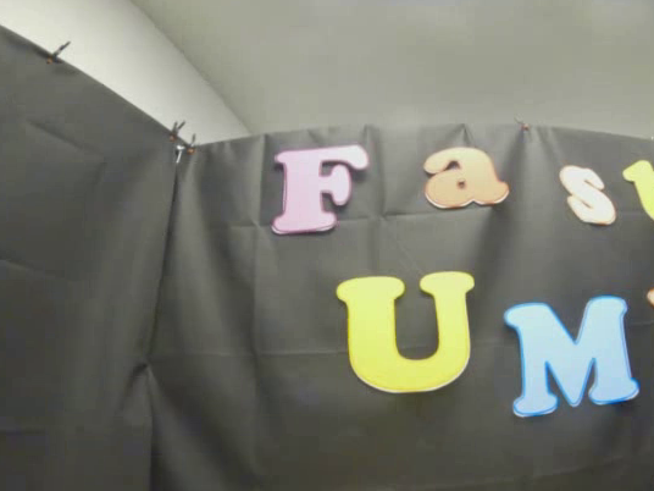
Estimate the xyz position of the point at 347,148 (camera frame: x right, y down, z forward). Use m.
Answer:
(0.067, -0.372, 1.271)

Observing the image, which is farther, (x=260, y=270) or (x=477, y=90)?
(x=477, y=90)

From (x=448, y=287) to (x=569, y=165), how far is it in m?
0.693

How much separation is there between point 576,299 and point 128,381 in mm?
1232

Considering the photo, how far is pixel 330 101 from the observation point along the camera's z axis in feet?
9.421

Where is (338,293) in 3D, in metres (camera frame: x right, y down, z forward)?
(0.030, 0.142, 1.007)

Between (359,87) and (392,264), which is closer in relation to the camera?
(392,264)

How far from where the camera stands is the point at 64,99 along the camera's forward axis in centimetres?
90.6

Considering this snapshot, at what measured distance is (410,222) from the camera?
1097 mm

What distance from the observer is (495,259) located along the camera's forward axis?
99.4cm

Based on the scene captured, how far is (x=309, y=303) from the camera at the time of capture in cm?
101.0

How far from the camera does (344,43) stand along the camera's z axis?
7.480ft

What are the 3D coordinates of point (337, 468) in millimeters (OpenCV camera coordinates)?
(28, 602, 792)

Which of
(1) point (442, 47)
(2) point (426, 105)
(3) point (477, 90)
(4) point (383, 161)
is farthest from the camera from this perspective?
(2) point (426, 105)

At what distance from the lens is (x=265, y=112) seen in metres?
3.061

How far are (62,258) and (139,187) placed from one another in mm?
424

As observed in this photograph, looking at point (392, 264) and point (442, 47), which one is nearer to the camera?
point (392, 264)

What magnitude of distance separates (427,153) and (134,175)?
0.952 m

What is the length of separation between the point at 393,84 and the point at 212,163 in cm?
182.1

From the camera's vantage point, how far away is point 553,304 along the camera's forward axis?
0.899 m

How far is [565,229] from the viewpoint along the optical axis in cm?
100.1

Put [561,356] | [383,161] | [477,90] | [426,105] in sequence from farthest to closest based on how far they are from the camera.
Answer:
[426,105]
[477,90]
[383,161]
[561,356]

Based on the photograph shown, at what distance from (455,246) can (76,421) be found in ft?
3.610
